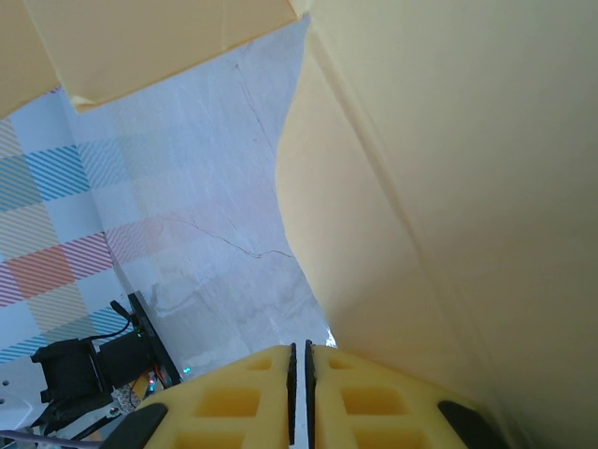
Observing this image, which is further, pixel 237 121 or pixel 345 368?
pixel 237 121

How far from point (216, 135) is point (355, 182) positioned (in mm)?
65

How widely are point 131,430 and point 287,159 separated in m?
0.061

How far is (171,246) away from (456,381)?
0.197 meters

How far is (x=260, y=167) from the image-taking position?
0.102 meters

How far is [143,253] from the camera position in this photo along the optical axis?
344mm

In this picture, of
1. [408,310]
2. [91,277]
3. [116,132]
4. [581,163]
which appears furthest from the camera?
[91,277]

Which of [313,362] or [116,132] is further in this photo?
[116,132]

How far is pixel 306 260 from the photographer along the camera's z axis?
0.312ft

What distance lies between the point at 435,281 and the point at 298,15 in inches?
2.18

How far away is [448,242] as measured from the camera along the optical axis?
0.057m

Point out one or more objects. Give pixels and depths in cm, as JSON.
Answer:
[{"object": "curved card wall", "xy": [467, 139], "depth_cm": 4.9}]

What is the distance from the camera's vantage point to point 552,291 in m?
0.047

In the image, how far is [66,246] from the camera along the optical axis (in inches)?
27.42

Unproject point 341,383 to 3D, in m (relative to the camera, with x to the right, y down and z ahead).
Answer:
(0.009, 0.030, 0.069)

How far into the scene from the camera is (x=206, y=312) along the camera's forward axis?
21.0 centimetres

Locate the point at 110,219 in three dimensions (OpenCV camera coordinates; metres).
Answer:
(-0.256, -0.009, 0.509)

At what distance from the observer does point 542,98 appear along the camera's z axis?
41 millimetres
